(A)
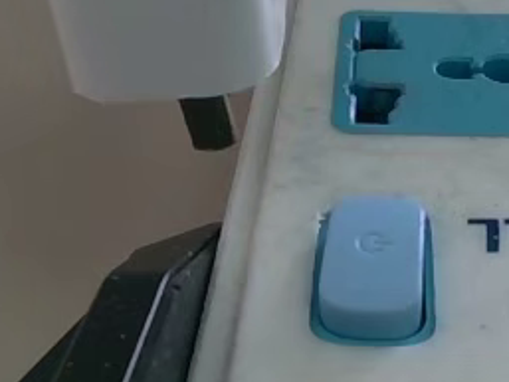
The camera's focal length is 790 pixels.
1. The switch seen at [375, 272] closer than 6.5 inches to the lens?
yes
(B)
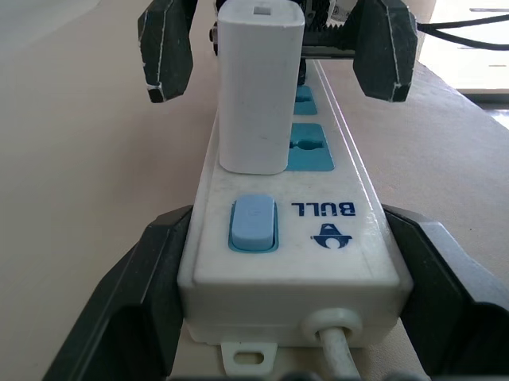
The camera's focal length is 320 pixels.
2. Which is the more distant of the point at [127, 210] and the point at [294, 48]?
the point at [127, 210]
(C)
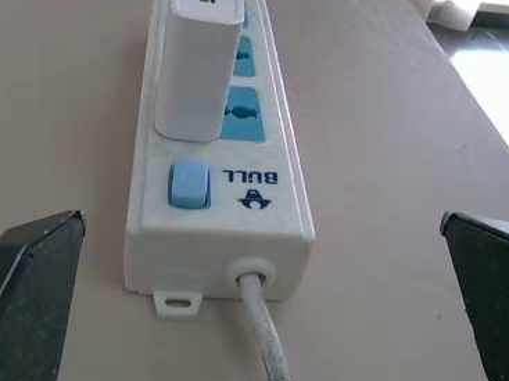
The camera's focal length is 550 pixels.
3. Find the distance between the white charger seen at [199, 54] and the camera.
6 inches
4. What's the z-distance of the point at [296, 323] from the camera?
7 inches
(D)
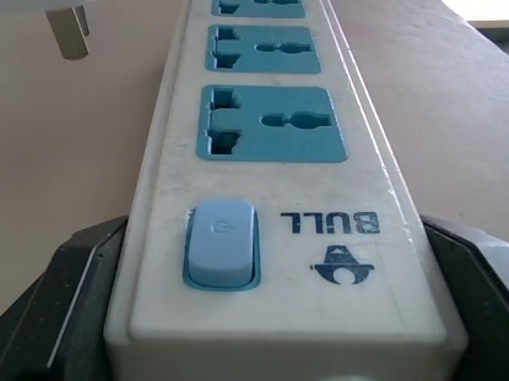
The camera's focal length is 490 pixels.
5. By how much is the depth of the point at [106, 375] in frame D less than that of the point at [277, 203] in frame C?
4 inches
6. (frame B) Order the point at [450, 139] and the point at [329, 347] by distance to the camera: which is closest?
the point at [329, 347]
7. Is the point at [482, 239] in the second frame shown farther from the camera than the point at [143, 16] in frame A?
yes
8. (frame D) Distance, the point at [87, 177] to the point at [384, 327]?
4 inches
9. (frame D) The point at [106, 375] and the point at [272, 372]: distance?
1 inch
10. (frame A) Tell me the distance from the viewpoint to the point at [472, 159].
4 inches
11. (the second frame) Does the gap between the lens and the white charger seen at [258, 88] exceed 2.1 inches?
yes
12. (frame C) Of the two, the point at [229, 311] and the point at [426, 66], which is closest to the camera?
the point at [229, 311]
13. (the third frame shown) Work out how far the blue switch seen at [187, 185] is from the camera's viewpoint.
6 inches
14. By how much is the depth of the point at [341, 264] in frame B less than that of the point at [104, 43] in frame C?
8 inches
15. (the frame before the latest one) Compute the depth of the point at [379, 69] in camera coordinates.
12 inches
